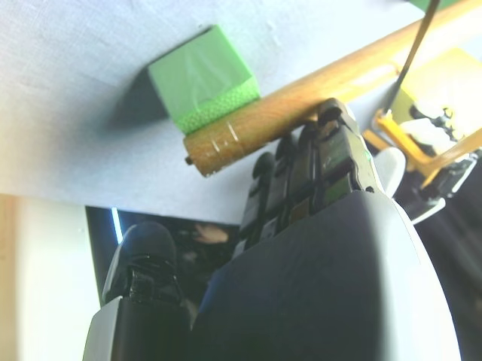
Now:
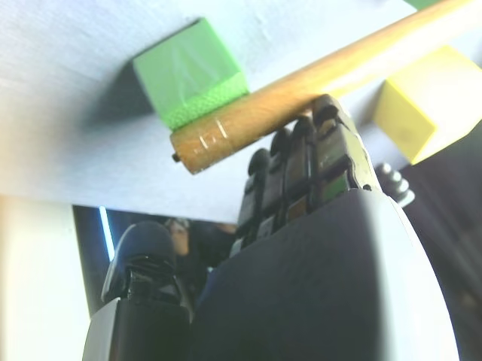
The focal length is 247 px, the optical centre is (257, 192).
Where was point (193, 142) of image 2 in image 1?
[205, 146]
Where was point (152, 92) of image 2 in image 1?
[166, 98]
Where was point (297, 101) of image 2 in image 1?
[306, 105]
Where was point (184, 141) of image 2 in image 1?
[196, 144]
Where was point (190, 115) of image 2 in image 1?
[203, 119]
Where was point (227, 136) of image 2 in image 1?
[238, 139]
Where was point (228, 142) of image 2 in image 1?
[239, 145]
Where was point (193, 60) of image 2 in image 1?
[206, 66]
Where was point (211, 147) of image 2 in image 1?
[222, 150]
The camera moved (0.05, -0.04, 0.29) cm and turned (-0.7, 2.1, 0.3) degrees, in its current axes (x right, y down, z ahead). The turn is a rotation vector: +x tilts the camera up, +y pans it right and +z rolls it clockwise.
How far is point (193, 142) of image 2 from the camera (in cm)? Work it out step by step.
In image 1: (205, 146)
Lens distortion: small
With the camera's turn undone = (205, 146) rotated by (0.7, -2.1, -0.3) degrees = (195, 143)
Shift in x = 195 - 193 = 2 px, too small to triangulate
Depth by eye: about 14.5 cm
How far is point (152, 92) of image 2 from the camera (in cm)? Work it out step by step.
In image 1: (166, 98)
Lens distortion: small
With the camera's turn undone = (166, 98) rotated by (0.7, -2.1, -0.3) degrees = (155, 94)
Shift in x = 155 - 152 = 3 px, too small to triangulate
Depth by eye: about 14.8 cm
